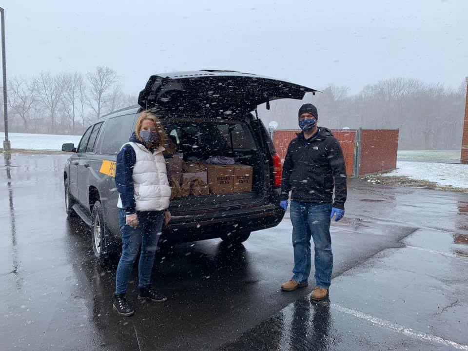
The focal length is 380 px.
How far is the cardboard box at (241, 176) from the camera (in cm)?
457.0
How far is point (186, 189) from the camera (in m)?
4.191
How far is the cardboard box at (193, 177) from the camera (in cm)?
430.5
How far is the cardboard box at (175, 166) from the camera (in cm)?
423.4
